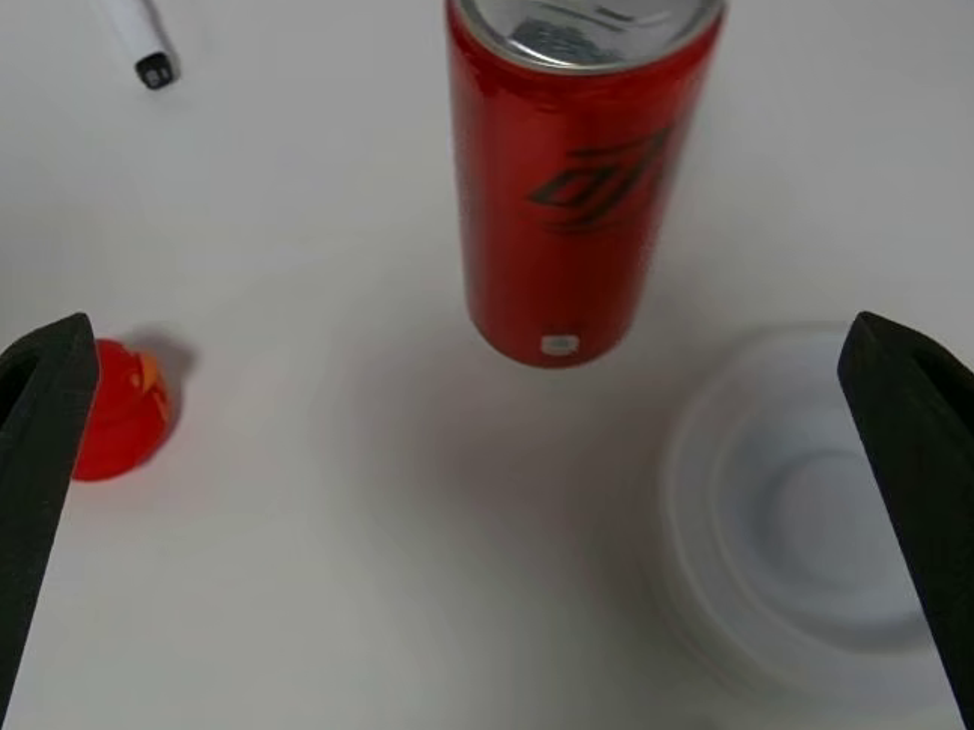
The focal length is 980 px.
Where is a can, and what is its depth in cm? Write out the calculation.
Location: (583, 110)
Edge pixels: (452, 112), (691, 112)
Apparent size = 691 - 452 = 239 px
Actual size: about 5.1 cm
Distance from the camera = focal length * actual size / apparent size = 980 * 5.1 / 239 = 20.9 cm
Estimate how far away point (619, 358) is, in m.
0.320
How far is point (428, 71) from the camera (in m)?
0.370
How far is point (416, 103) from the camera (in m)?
0.365
